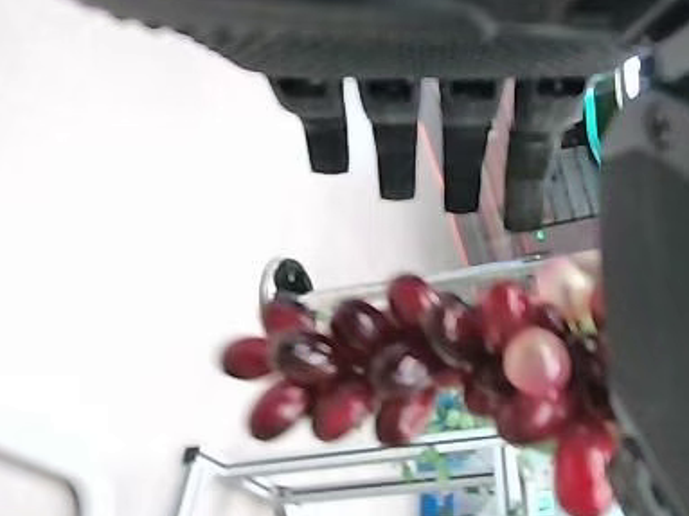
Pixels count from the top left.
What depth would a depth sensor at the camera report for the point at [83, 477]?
Roughly 963 mm.
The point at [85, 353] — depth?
Roughly 1002 mm.
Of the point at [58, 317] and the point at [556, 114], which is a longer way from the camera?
The point at [58, 317].
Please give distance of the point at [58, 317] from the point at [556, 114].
Roughly 1005 mm.
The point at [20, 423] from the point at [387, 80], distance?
Roughly 963 mm.
